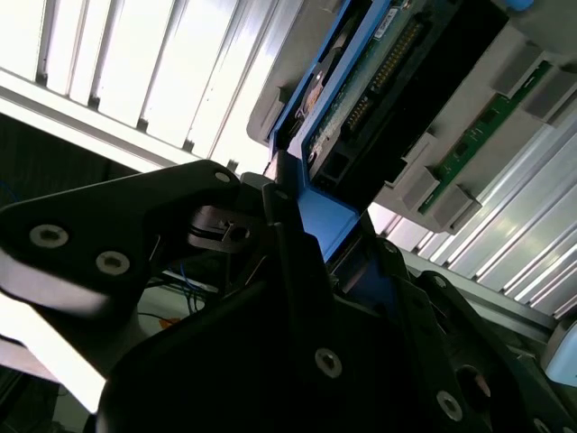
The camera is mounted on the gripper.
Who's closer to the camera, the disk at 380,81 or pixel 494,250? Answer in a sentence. Depth-wise, of the disk at 380,81 and pixel 494,250, the nearer is the disk at 380,81.
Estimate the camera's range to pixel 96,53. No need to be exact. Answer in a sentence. The photo places pixel 96,53 at a depth of 263 millimetres.
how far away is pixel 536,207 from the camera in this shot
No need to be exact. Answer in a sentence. The camera is separated from pixel 536,207 by 328 millimetres.
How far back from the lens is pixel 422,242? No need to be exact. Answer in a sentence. Seen from the camera, pixel 422,242 lies at a depth of 350 millimetres.
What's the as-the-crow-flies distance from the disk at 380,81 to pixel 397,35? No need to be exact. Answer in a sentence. The disk at 380,81 and pixel 397,35 sit about 14 millimetres from each other.
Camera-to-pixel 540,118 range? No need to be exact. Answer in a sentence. The distance from the camera to pixel 540,118 is 261 millimetres.
